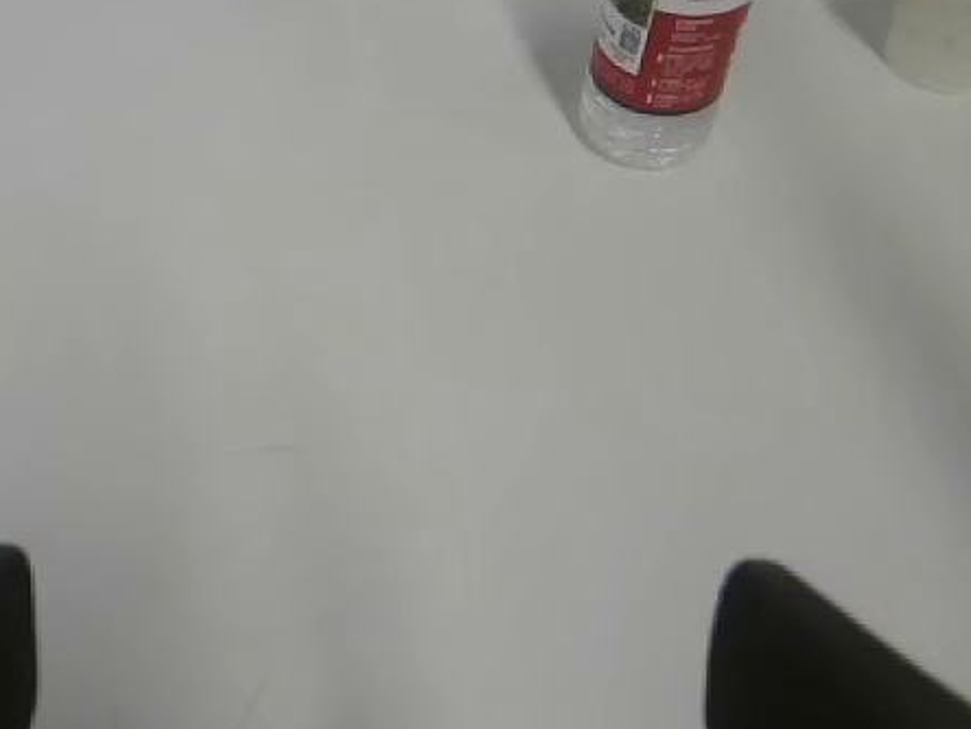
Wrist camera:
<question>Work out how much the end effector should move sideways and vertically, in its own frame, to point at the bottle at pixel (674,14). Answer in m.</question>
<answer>right 0.121, then up 0.036</answer>
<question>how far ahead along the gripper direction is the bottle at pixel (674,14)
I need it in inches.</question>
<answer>14.2</answer>
